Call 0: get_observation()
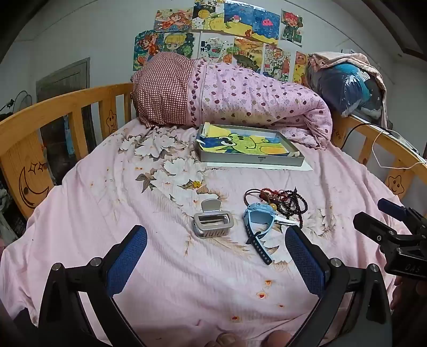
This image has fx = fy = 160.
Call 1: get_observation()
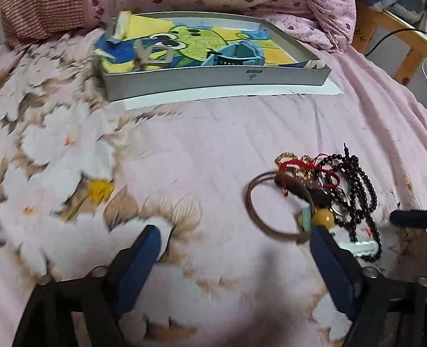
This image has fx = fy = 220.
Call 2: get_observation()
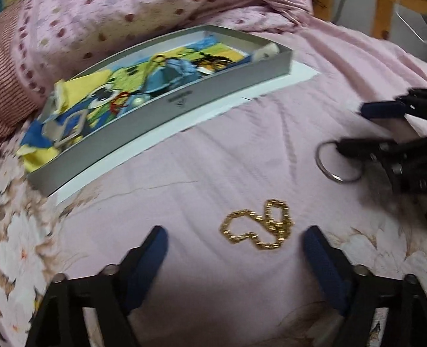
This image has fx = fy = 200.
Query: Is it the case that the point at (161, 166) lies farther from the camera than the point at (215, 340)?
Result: Yes
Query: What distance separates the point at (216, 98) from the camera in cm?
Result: 20.7 cm
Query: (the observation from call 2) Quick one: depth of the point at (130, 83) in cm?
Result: 27.4 cm
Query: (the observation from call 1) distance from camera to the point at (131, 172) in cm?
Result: 15.7 cm
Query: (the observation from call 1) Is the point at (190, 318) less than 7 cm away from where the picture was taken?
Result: No
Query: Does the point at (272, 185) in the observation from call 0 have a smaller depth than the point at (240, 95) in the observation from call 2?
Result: No
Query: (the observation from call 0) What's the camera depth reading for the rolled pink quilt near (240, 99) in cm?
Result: 60.0 cm
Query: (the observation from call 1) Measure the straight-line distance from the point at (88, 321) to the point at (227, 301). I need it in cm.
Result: 8.6 cm
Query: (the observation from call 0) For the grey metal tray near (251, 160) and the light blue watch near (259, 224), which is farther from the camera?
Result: The grey metal tray
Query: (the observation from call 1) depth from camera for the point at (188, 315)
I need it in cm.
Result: 10.3 cm
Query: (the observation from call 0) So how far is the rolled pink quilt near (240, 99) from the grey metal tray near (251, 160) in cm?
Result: 29.5 cm
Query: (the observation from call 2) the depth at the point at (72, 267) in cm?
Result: 10.7 cm
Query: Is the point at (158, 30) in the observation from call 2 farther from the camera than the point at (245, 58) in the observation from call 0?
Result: No
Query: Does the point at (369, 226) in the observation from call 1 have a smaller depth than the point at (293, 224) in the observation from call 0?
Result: Yes
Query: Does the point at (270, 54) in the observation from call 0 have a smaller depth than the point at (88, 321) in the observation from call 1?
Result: No
